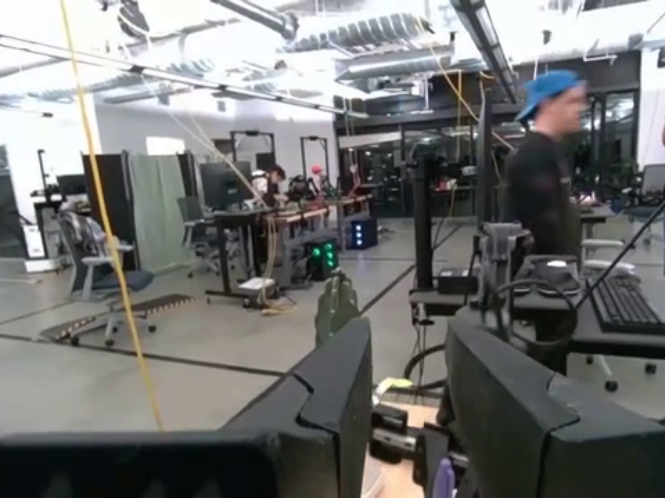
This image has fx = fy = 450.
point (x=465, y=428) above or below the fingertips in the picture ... below
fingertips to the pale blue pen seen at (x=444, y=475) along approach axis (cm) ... 20.4
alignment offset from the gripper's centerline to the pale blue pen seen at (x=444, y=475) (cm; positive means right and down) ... +6.1, +26.1
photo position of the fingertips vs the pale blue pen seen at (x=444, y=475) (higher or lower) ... higher
